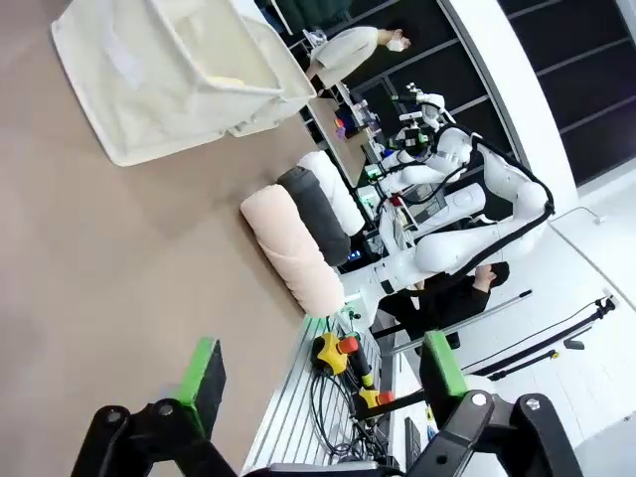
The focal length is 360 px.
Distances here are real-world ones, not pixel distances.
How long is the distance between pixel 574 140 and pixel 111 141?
490.6cm

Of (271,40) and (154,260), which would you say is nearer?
(154,260)

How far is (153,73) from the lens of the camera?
0.284 meters

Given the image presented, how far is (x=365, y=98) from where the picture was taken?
4444 mm

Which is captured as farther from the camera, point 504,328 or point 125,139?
point 504,328

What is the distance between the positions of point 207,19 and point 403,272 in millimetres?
812

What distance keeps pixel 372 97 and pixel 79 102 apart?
456.4cm

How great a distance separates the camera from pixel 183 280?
0.358m

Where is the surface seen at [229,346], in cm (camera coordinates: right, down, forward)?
(-9.7, 11.2, 37.7)

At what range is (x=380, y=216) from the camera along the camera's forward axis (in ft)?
7.550

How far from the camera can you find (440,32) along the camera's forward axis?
383.9cm

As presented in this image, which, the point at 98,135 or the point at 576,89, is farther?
the point at 576,89

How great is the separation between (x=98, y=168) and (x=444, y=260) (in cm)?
86.2

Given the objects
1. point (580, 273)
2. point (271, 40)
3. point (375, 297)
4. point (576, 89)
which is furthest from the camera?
point (576, 89)

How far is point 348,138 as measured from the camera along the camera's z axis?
261.1 cm

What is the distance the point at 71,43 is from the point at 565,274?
391.4cm

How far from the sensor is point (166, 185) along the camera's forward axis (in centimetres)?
39.5

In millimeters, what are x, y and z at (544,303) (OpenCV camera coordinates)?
(2143, 563, 2916)

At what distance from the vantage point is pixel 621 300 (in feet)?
7.474

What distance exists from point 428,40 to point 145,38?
15.258 ft

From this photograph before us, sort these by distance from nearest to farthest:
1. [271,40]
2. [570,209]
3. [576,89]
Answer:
1. [271,40]
2. [576,89]
3. [570,209]

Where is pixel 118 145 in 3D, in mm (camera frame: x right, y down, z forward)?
(-205, -102, 325)

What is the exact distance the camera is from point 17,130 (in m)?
0.223
